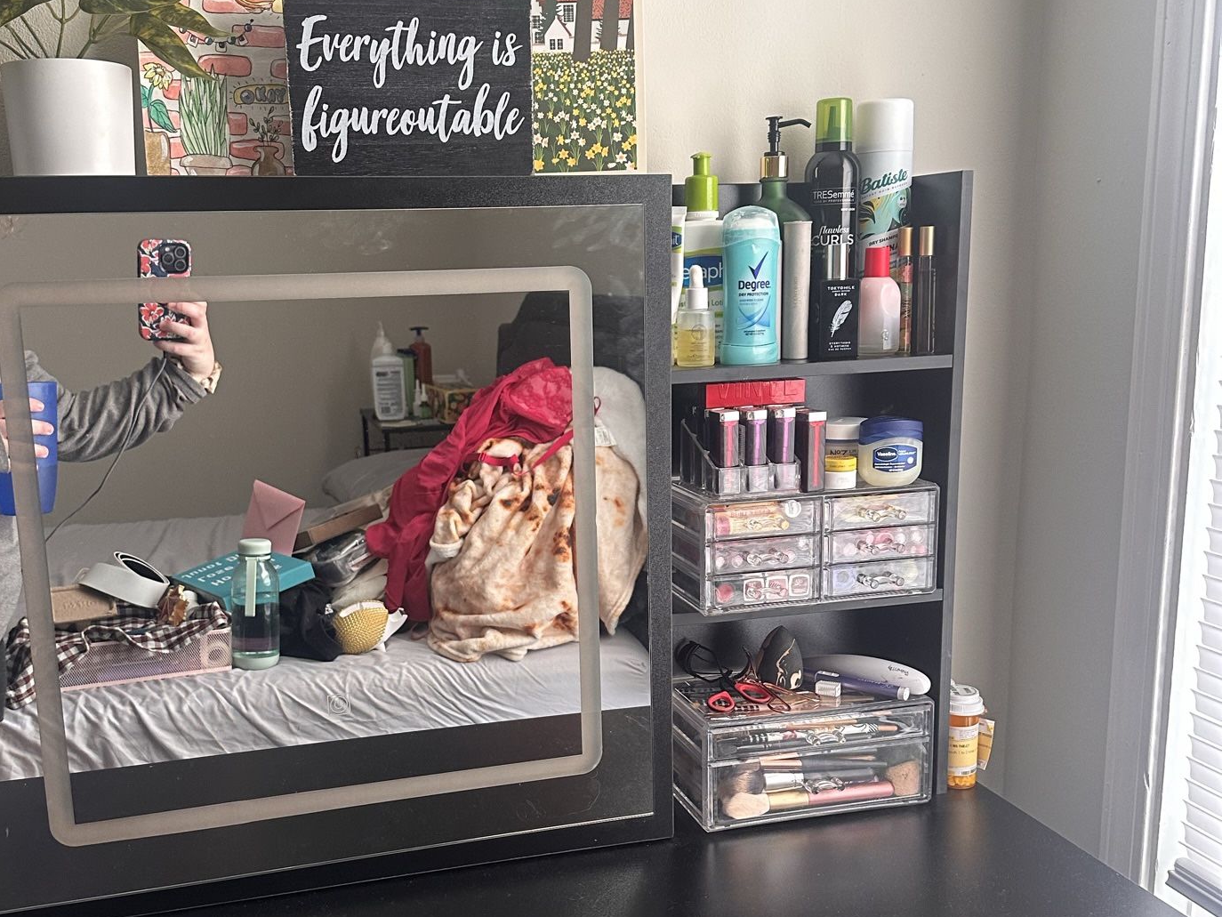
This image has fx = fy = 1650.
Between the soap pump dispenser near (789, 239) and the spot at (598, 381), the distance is 0.21 m.
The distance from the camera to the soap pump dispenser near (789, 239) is 1.31 m.
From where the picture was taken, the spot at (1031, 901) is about 1.21 m away.
